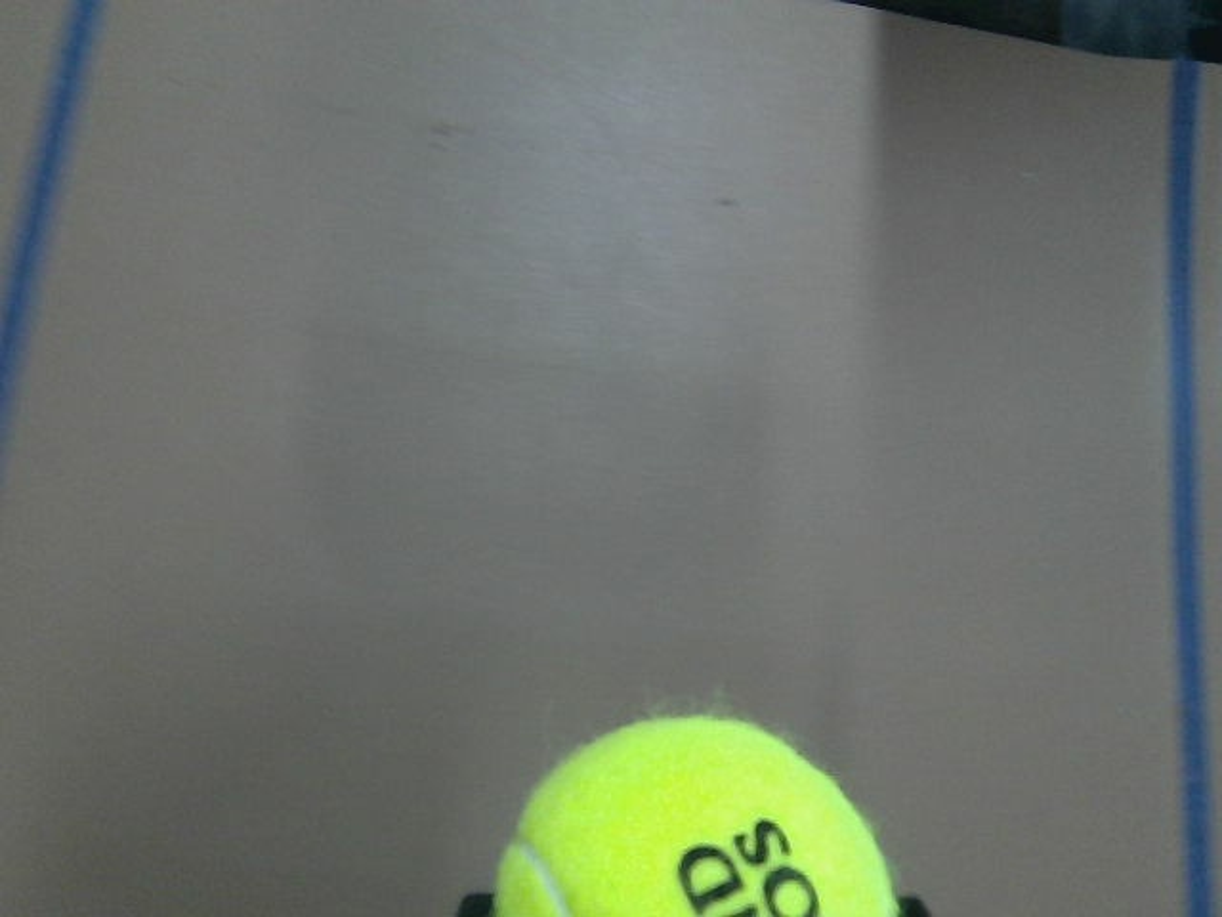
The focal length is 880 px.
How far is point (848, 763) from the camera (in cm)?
28.2
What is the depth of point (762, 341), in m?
0.304
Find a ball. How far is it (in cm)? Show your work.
Position in the image: (680, 816)
Endpoints: (522, 816), (860, 816)
Size in pixels = 860 - 522 = 338 px
Actual size: about 5.6 cm
Depth = focal length * actual size / size in pixels = 880 * 5.6 / 338 = 14.6 cm
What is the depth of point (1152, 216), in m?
0.331
